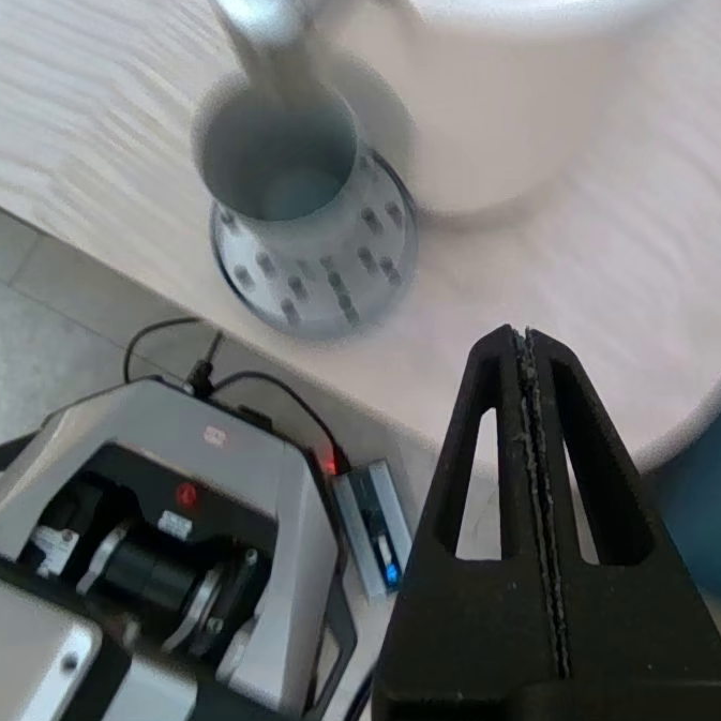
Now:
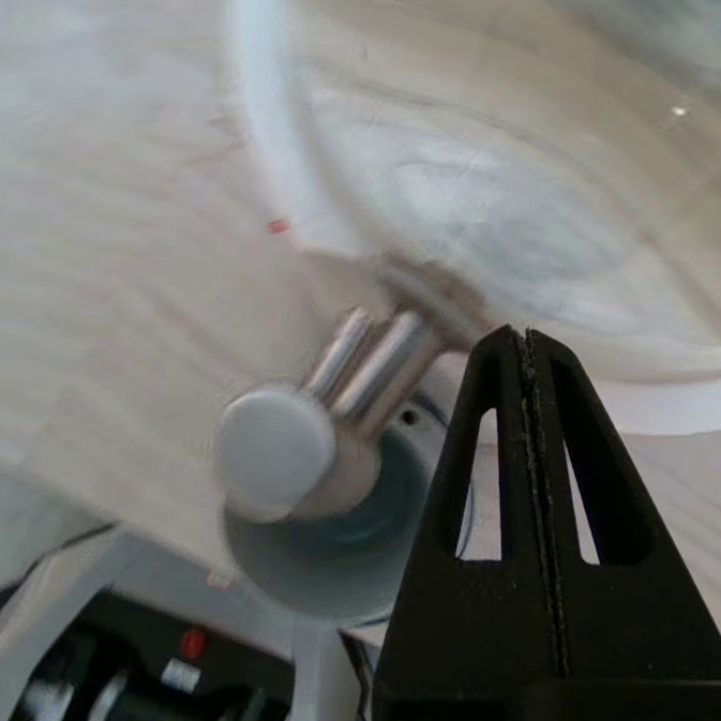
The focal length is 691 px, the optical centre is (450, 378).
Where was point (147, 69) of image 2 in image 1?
out of view
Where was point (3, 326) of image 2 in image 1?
[20, 100]
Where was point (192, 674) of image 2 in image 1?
[185, 524]
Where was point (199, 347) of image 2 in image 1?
[181, 128]
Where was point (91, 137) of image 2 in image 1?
out of view
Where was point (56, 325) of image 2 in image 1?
[63, 102]
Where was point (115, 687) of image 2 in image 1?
[115, 536]
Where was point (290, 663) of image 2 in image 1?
[274, 521]
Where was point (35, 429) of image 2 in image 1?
[43, 186]
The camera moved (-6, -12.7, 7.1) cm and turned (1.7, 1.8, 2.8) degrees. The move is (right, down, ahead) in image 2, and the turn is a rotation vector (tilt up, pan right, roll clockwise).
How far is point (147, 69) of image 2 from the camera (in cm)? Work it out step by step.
In image 1: out of view, so can't triangulate
Depth by eye ≈ 39.9 cm
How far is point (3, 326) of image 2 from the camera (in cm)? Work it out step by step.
In image 1: (20, 100)
Lens distortion: small
With the camera's turn undone = (20, 100) rotated by (-1.7, -1.8, -2.8) degrees = (-19, 140)
Disparity in y = 140 - 326 = -186 px
Pixels from centre = 140 - 378 = -238 px
Depth = (focal length × move down - pixels from centre × move ahead) / disparity = (691 × (-12.7) - (-238) × 7.1) / (-186) = (-8775.7 - (-1689.8)) / (-186) = -7085.9 / (-186) = 38.1 cm
